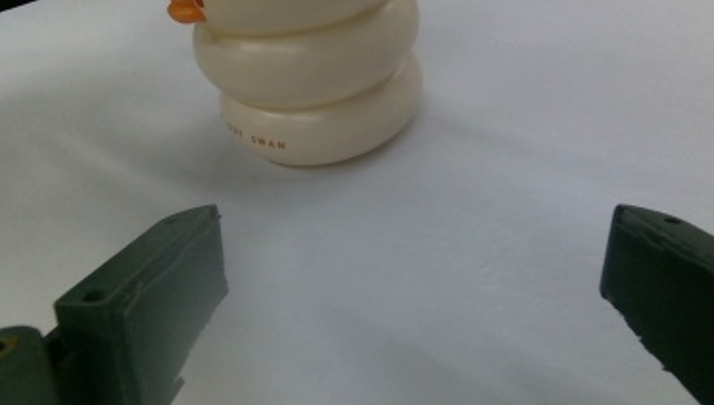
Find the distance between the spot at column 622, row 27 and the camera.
Along the camera's viewing axis, the spot at column 622, row 27 is 9.7 inches out.
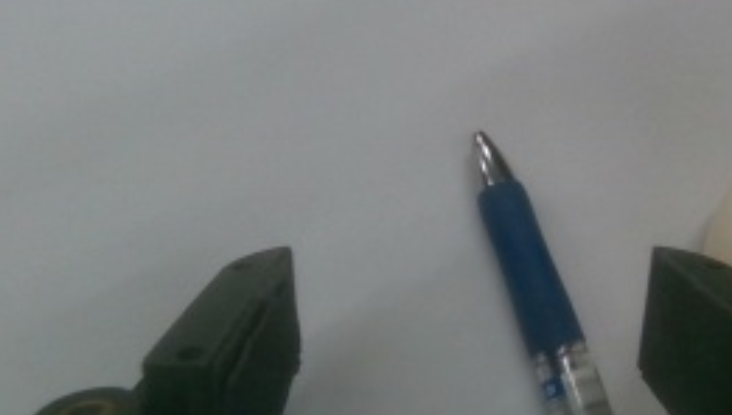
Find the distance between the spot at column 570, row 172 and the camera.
Along the camera's viewing axis, the spot at column 570, row 172 is 5.8 inches out.
